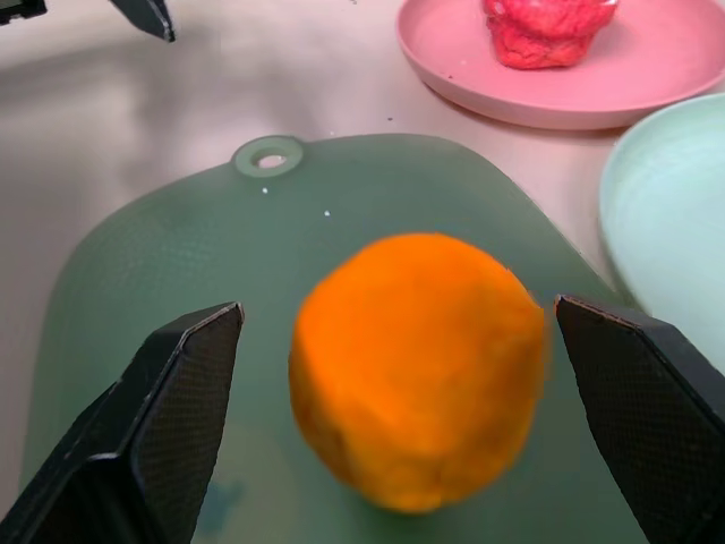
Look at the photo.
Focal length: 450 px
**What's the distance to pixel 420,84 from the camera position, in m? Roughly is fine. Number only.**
0.27

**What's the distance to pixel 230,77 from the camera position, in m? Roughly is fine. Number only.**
0.29

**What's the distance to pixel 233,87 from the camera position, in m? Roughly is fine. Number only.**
0.28

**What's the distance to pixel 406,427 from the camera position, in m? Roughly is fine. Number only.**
0.09

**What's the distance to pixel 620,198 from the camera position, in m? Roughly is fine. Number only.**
0.20

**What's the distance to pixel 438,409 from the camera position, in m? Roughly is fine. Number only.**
0.09

